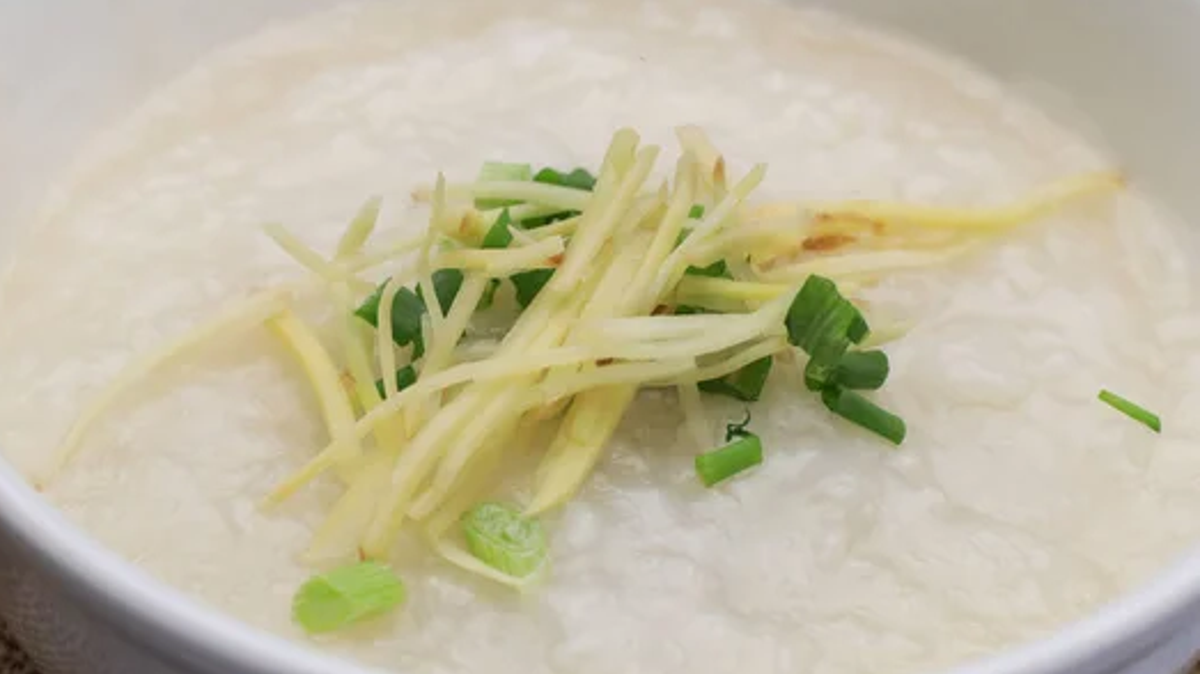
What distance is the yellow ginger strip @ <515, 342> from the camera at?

25.3 centimetres

